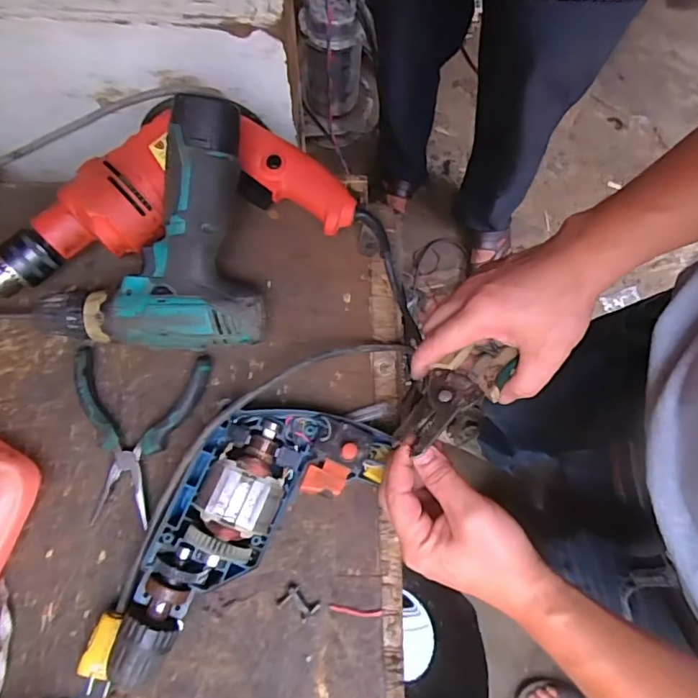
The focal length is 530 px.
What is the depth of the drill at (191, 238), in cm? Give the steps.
Edge pixels: (180, 95), (178, 349)
Actual size across the view ≈ 21.2 cm
Size in pixels = √((180 - 178)² + (349 - 95)²) = 254 px
Depth = focal length · actual size / size in pixels = 530 · 21.2 / 254 = 44.2 cm
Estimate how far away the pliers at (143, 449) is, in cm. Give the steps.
Edge pixels: (92, 345), (92, 523)
Actual size across the view ≈ 14.9 cm
Size in pixels = 523 - 345 = 178 px
Depth = focal length · actual size / size in pixels = 530 · 14.9 / 178 = 44.4 cm
